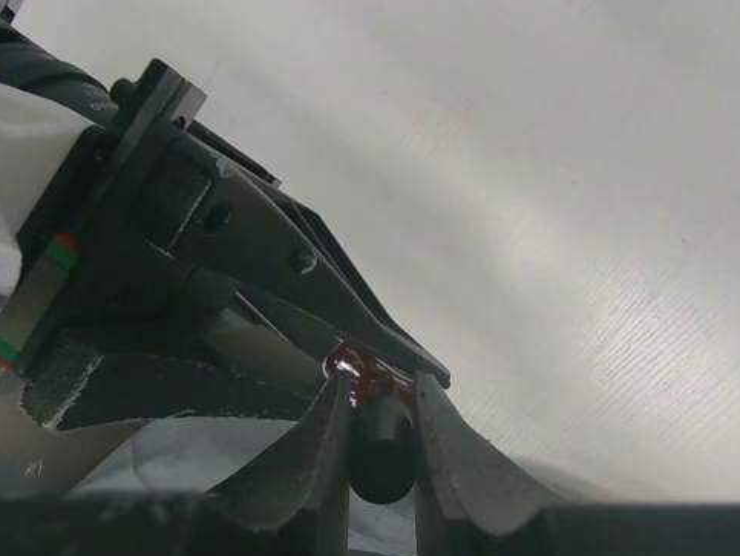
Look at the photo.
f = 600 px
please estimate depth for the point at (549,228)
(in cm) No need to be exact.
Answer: around 44 cm
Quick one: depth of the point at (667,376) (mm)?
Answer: around 414 mm
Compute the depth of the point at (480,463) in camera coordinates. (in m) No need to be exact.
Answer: around 0.09 m
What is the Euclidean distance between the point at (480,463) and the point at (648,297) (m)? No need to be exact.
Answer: around 0.38 m
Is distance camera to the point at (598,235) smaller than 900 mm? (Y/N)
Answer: Y
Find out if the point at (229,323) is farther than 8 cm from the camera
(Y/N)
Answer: Y
